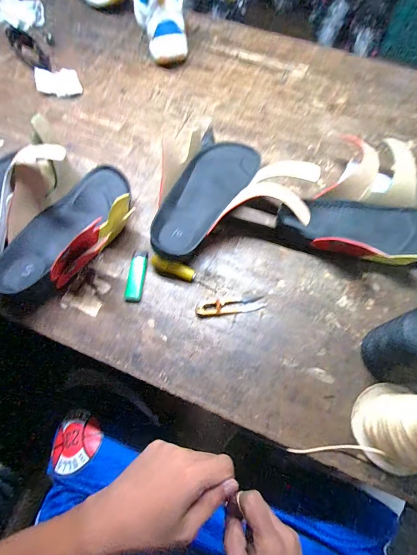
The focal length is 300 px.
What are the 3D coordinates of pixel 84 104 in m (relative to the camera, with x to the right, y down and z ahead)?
(-0.256, -0.358, 0.617)

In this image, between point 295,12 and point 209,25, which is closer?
point 209,25

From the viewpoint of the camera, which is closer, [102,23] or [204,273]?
[204,273]

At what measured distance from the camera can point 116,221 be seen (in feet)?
1.47

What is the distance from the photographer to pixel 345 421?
387 millimetres

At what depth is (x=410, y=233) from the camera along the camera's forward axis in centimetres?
49.1

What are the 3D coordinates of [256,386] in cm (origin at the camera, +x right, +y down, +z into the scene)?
(6.5, 14.8, 40.4)

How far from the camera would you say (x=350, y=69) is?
696 mm

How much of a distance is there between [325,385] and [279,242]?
0.23 meters

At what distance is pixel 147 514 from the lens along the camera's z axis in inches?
10.70

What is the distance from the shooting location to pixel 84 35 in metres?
0.70

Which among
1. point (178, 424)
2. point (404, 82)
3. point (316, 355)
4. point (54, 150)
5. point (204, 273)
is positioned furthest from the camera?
point (404, 82)

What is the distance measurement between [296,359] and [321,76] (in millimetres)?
644

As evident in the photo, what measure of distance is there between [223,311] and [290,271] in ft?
0.43

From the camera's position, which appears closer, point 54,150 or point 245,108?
point 54,150

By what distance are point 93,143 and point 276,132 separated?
361 millimetres

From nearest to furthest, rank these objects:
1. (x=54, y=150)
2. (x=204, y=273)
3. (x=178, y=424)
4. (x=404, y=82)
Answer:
(x=54, y=150)
(x=204, y=273)
(x=178, y=424)
(x=404, y=82)

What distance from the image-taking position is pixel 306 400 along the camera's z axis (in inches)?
15.73

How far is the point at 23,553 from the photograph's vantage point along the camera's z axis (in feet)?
0.96

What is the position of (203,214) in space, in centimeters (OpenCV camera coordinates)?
(-0.8, -10.1, 48.2)

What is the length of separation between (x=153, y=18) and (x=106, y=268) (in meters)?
0.52

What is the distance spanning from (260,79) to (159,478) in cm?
75.6

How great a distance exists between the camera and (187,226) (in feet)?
1.53
